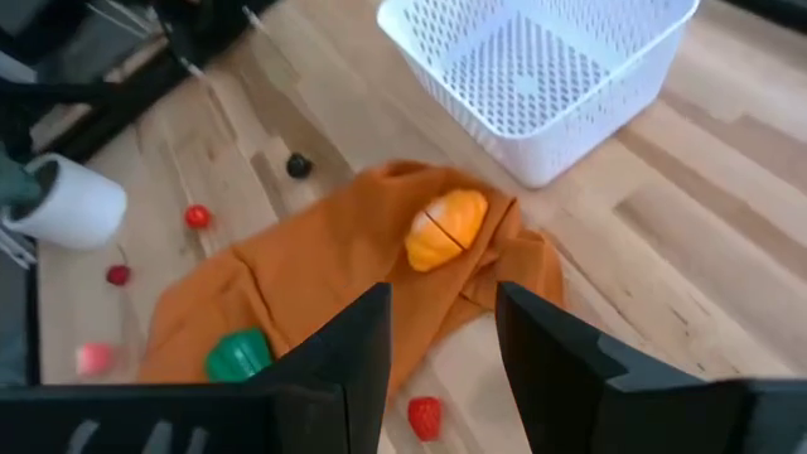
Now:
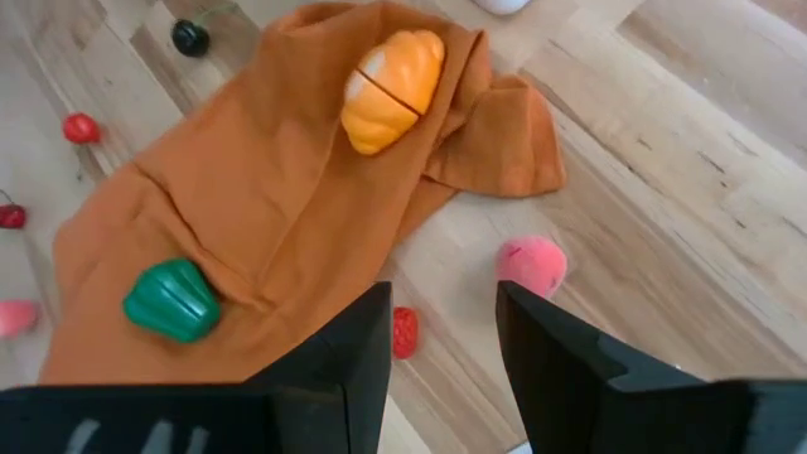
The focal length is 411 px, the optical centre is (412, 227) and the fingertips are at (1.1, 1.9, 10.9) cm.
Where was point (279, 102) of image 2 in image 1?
[357, 223]
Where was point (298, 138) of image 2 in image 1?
[367, 250]
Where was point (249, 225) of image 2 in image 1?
[315, 311]
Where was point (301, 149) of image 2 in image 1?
[368, 259]
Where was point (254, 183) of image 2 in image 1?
[325, 279]
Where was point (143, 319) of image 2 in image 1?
[219, 376]
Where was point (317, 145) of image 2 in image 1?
[381, 258]
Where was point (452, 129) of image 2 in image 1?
[486, 262]
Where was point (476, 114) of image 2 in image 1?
[505, 254]
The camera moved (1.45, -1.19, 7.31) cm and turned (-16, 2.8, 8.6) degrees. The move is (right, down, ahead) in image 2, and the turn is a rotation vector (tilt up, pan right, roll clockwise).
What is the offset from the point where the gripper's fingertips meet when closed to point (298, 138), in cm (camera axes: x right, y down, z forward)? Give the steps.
Match in image 1: (367, 250)
Lens distortion: small
Without the rotation = (367, 250) rotated by (16, -2.8, -8.6) degrees = (341, 142)
Parallax in x = 341 - 298 = 43 px
Pixels from centre = 341 - 412 = -71 px
Depth = (focal length * move right - pixels from centre * move ahead) / parallax = (411 * 1.45 - (-71) * 7.31) / 43 = (595.95 - (-519.01)) / 43 = 1114.96 / 43 = 25.9 cm
Right of the camera = (x - centre x) * depth / focal length = (298 - 412) * 25.9 / 411 = -7.2 cm
Down from the camera = (y - centre y) * depth / focal length = (138 - 227) * 25.9 / 411 = -5.6 cm
Offset = (right, down, depth) - fingertips = (-7.2, -5.6, 25.9) - (1.1, 1.9, 10.9) = (-8.3, -7.5, 15.0) cm
Would closing now pinch that exact spot? no
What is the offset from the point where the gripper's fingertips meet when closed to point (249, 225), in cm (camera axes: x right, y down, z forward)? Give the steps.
Match in image 1: (315, 311)
Lens distortion: small
Without the rotation = (315, 311) rotated by (16, -2.8, -8.6) degrees = (301, 211)
Parallax in x = 301 - 249 = 52 px
Pixels from centre = 301 - 412 = -111 px
Depth = (focal length * move right - pixels from centre * move ahead) / parallax = (411 * 1.45 - (-111) * 7.31) / 52 = (595.95 - (-811.41)) / 52 = 1407.36 / 52 = 27.1 cm
Right of the camera = (x - centre x) * depth / focal length = (249 - 412) * 27.1 / 411 = -10.7 cm
Down from the camera = (y - centre y) * depth / focal length = (225 - 227) * 27.1 / 411 = -0.1 cm
Offset = (right, down, depth) - fingertips = (-10.7, -0.1, 27.1) - (1.1, 1.9, 10.9) = (-11.8, -2.0, 16.2) cm
Would closing now pinch that exact spot? no
